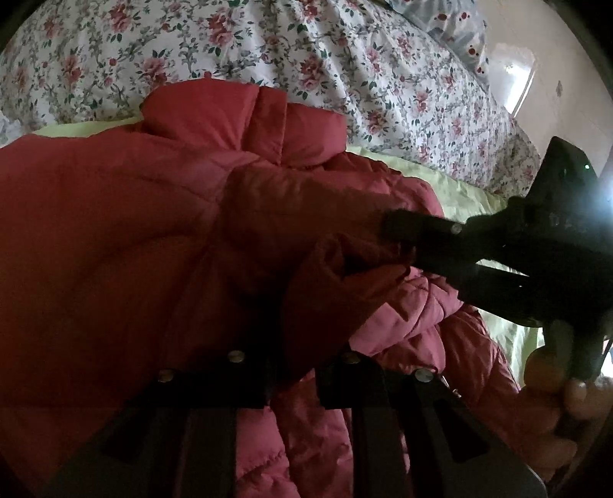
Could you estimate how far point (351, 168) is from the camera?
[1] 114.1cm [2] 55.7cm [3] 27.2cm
[3] 27.2cm
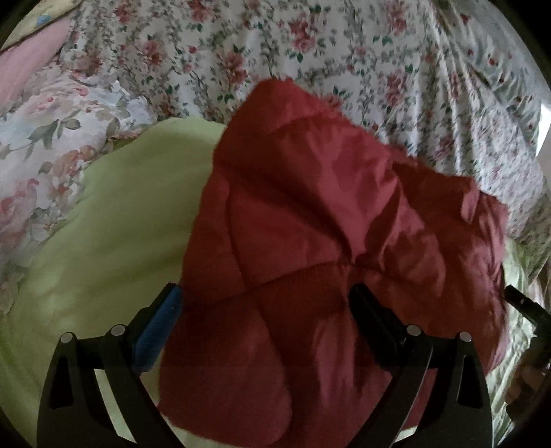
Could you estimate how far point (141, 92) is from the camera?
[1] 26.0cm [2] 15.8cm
[1] 26.0cm
